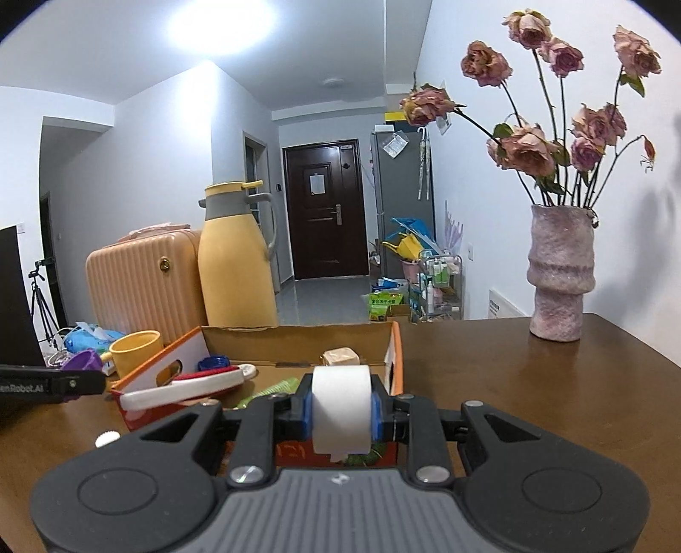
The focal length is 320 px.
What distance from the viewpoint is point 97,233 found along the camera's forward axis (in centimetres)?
279.5

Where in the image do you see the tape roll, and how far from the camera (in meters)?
(341,408), 0.108 meters

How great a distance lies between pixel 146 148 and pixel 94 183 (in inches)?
35.69

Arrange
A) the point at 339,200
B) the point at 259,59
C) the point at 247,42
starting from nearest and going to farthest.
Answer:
the point at 247,42
the point at 259,59
the point at 339,200

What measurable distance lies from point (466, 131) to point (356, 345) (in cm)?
165.1

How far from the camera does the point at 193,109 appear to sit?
7.728 feet

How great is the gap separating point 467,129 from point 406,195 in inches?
54.18

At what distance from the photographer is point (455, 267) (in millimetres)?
1955

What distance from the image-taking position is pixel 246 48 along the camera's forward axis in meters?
2.161

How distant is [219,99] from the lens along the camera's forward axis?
2.518 meters

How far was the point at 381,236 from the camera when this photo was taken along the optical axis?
3.074 metres

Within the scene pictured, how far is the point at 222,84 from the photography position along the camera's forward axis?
2.540 m

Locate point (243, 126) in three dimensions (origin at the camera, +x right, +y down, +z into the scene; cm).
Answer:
(-114.3, -211.1, 314.7)

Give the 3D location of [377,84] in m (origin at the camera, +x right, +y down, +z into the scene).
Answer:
(0.471, -2.889, 3.364)

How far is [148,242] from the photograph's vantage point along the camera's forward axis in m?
0.519

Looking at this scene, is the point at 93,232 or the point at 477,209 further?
the point at 93,232

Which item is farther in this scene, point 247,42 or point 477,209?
point 247,42

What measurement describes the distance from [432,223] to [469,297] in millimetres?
1280
